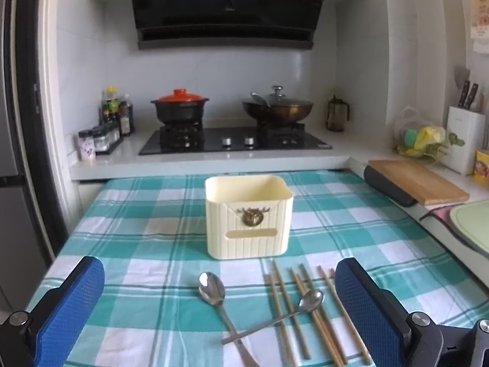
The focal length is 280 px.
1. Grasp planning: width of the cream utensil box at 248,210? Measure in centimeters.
Around 15.6 centimeters
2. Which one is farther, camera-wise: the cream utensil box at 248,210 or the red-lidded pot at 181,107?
The red-lidded pot
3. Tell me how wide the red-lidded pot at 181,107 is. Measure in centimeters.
Around 20.0 centimeters
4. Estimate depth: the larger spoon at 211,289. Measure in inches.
Around 16.6 inches
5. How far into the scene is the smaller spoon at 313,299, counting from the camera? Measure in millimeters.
Around 382 millimeters
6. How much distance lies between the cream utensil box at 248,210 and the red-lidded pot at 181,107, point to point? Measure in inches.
Around 28.1 inches
